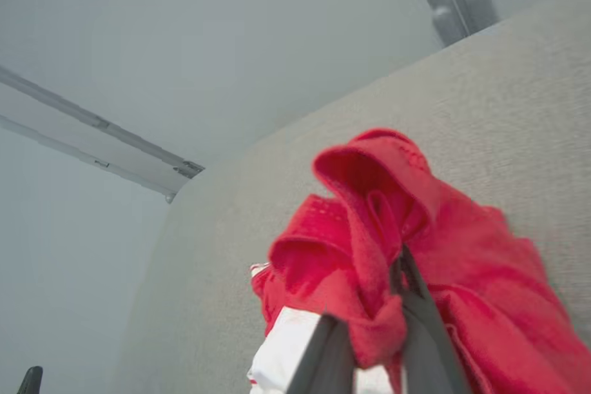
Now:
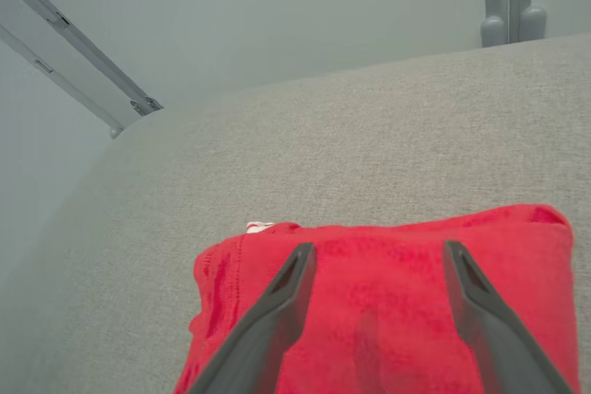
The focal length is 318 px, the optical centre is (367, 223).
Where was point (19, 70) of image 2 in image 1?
[85, 173]
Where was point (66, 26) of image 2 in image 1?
[107, 125]
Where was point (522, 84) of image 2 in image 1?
[430, 103]
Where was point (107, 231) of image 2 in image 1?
[179, 286]
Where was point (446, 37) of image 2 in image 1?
[405, 38]
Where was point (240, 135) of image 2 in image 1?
[248, 192]
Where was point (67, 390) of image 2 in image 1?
out of view
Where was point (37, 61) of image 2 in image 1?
[95, 161]
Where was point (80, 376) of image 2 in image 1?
[185, 391]
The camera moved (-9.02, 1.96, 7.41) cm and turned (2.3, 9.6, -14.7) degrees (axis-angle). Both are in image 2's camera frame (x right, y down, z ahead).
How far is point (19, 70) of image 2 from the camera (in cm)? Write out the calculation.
Match in image 1: (85, 173)
Lens distortion: too large to triangulate
Estimated depth ~ 69.4 cm
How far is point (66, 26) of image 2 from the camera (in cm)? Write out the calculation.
Match in image 1: (107, 125)
Lens distortion: too large to triangulate
Estimated depth ~ 76.7 cm
